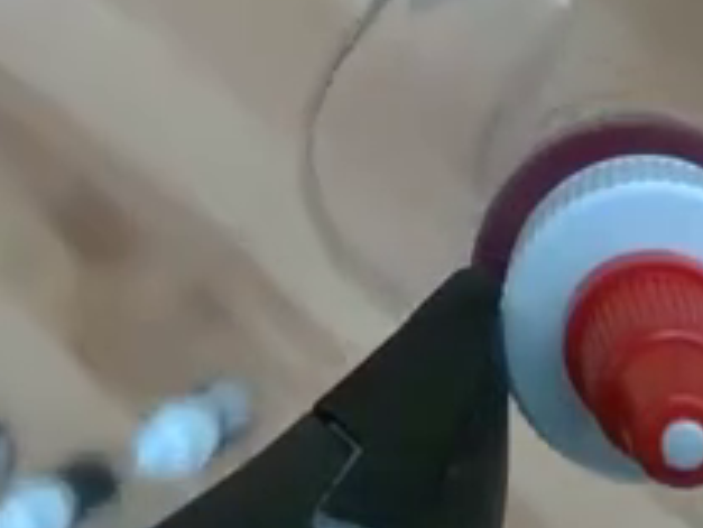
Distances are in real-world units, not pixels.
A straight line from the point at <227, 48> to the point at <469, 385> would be 254 mm long.
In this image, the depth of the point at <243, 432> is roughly 326 mm.
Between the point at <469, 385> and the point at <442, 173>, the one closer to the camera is the point at <469, 385>.
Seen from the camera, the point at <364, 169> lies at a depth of 311 mm.
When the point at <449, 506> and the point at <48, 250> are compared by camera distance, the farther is the point at <48, 250>.
